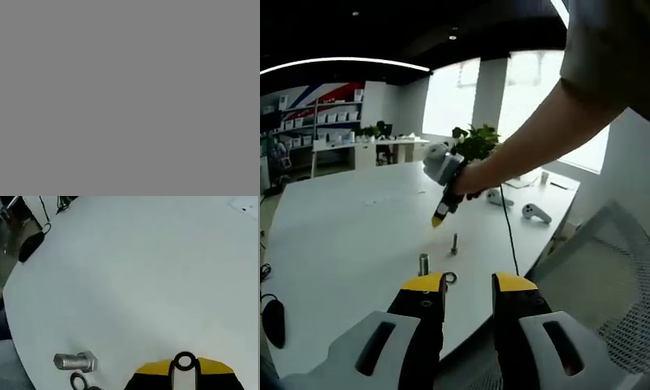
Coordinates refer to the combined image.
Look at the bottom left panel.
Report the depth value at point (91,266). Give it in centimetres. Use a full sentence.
The estimated depth of point (91,266) from the camera is 25.3 cm.
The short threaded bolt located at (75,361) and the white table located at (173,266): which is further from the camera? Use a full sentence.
Of the short threaded bolt located at (75,361) and the white table located at (173,266), the one farther from the camera is the white table.
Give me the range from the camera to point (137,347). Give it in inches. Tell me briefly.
Point (137,347) sits 7.1 in from the camera.
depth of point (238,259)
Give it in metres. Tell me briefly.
The distance between the lens and point (238,259) is 0.181 m.
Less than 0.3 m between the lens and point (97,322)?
Yes
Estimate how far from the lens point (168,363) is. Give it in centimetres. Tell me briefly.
Looking through the camera, point (168,363) is about 9.6 cm away.
